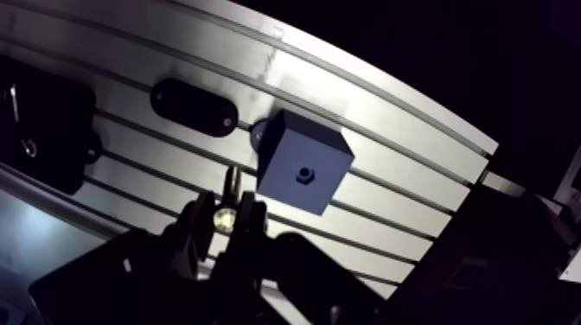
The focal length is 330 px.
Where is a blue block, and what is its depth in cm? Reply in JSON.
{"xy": [305, 155], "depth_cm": 31.8}
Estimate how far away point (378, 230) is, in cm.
44.9
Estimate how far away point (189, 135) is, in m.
0.37
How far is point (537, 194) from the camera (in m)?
1.55
